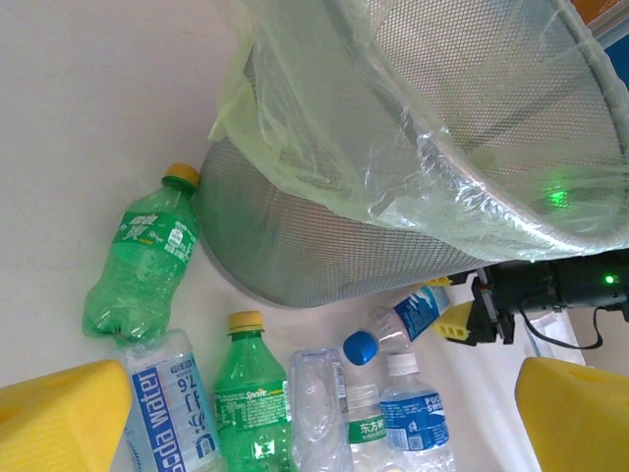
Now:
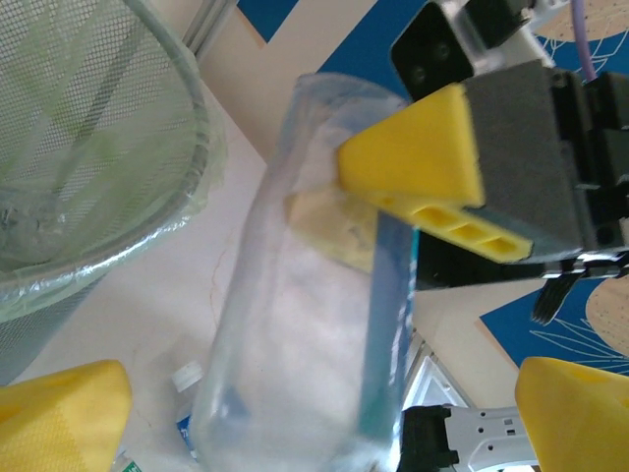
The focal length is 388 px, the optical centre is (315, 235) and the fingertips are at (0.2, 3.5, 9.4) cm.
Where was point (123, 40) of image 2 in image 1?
[562, 83]
